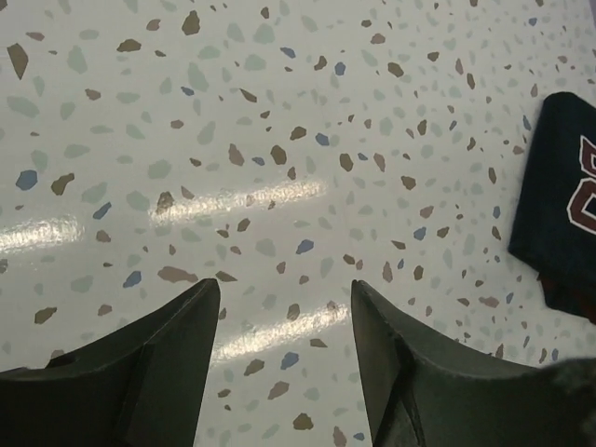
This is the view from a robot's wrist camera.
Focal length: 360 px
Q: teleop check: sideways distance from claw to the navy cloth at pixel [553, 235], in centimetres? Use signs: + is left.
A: -31.2
